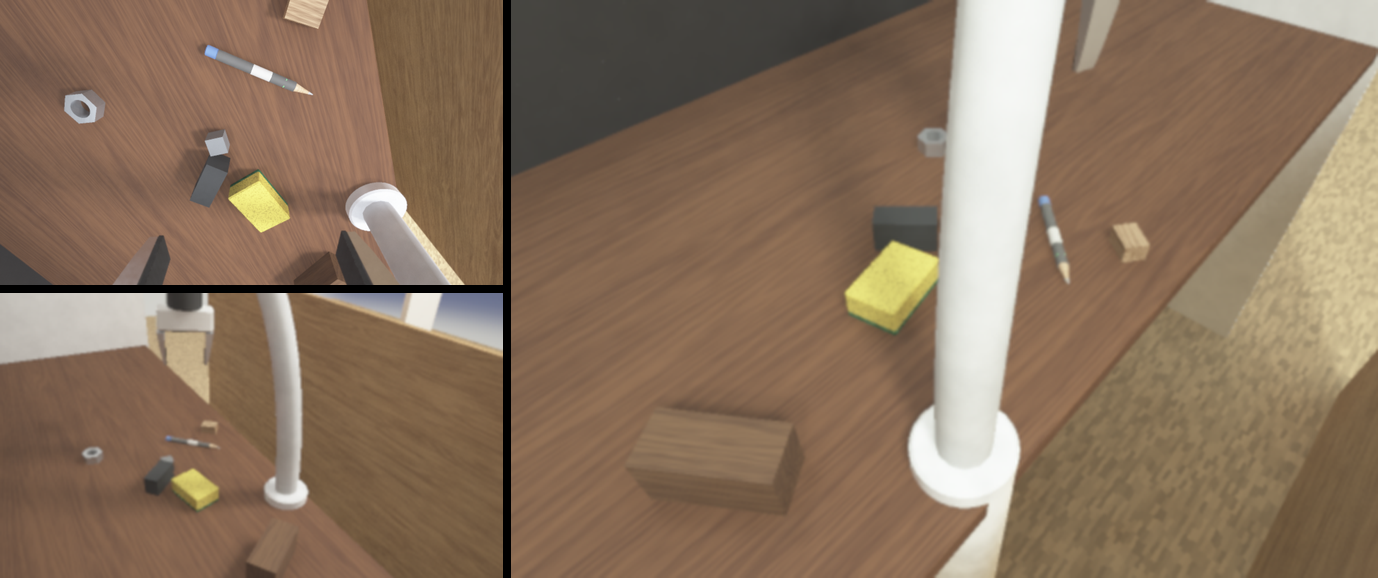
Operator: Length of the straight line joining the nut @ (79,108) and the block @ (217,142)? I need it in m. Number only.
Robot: 0.193
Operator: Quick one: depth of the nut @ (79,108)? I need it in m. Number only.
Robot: 0.314
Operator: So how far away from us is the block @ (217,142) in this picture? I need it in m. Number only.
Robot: 0.315
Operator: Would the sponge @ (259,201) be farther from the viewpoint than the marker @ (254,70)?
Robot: Yes.
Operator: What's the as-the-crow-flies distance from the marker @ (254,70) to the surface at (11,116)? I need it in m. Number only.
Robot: 0.350
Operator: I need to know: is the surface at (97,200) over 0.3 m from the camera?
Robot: Yes.
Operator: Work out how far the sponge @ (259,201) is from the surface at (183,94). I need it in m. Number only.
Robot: 0.187
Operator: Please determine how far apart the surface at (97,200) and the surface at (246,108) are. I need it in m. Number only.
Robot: 0.306
